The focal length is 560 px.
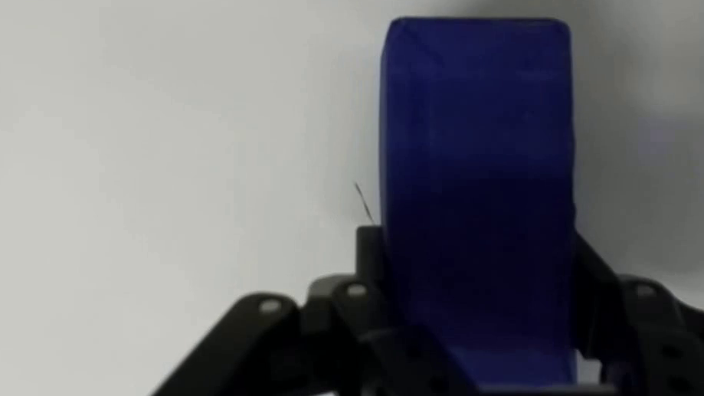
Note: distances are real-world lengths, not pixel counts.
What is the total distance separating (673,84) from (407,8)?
0.088 m

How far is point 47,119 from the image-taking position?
7.88 inches

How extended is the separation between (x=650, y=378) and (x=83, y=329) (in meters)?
0.199

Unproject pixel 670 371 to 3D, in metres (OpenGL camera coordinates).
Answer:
(0.051, -0.028, -0.090)

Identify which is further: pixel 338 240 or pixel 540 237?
pixel 338 240

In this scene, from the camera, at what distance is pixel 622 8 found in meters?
0.174

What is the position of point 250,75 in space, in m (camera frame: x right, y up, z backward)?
(-0.034, 0.041, -0.190)

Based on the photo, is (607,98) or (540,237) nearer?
(540,237)

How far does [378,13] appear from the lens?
180 mm

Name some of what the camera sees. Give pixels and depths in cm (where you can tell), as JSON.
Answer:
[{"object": "whiteboard", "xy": [95, 150]}, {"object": "duster", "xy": [478, 142], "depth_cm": 14.0}]

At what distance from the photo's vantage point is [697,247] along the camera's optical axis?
0.190 m

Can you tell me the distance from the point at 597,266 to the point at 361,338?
2.70 inches

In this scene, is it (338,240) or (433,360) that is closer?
(433,360)

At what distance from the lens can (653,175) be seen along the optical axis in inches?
7.31

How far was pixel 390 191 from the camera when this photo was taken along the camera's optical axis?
141mm

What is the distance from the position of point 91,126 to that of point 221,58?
0.054 metres

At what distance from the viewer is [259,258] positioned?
20.4 cm

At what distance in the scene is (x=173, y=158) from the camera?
19.9 cm
